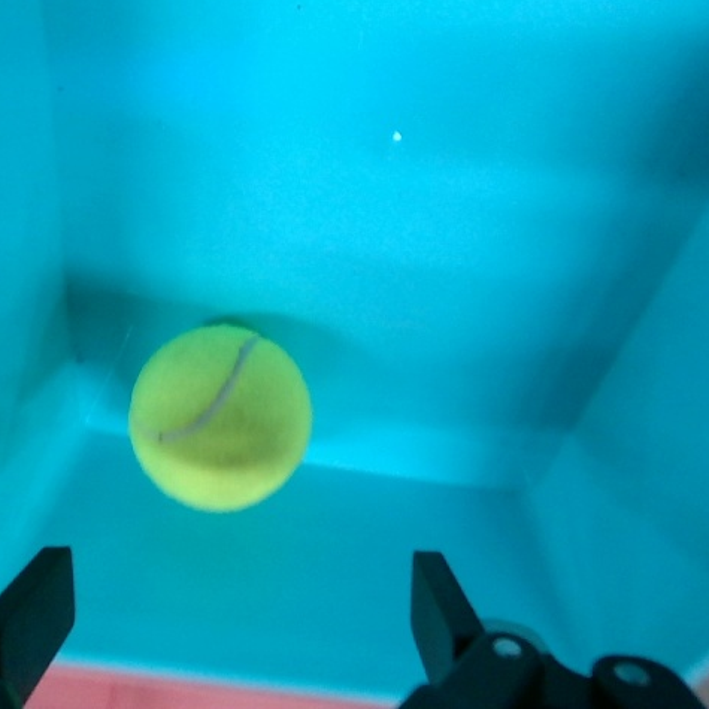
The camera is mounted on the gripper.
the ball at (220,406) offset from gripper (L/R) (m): 0.011 to the left
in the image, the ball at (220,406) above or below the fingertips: above
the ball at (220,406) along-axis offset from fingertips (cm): 3.2
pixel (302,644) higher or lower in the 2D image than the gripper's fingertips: lower
